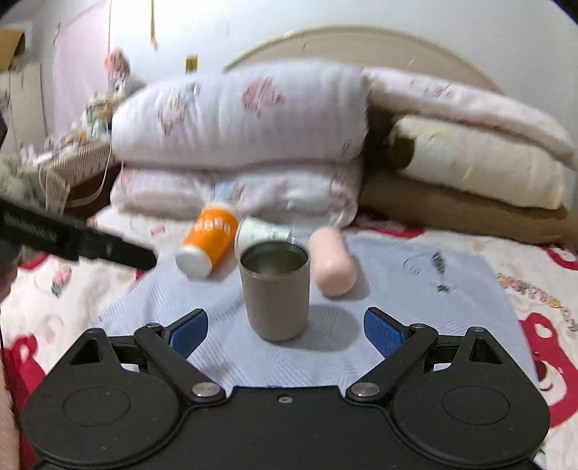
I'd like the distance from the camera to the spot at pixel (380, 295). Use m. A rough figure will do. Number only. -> 0.37
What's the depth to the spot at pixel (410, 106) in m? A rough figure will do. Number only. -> 0.48
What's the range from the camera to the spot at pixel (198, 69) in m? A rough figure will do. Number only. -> 1.02
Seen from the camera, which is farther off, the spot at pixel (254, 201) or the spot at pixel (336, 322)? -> spot at pixel (254, 201)
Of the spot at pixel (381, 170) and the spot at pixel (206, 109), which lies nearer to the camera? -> spot at pixel (206, 109)
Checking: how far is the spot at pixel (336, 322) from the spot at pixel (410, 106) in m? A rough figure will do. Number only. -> 0.48
